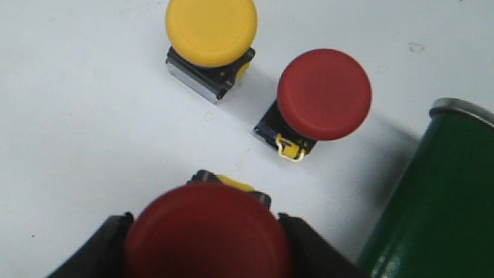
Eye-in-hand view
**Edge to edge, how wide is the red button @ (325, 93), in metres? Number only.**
0.038

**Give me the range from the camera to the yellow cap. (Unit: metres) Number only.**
0.185

